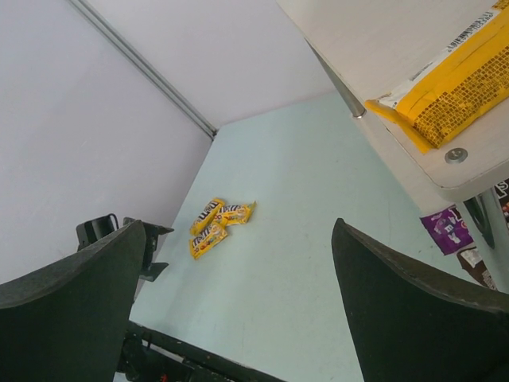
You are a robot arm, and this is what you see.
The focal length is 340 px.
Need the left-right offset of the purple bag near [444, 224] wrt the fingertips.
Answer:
27.6 cm to the right
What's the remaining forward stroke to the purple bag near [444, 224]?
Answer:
roughly 17.0 cm
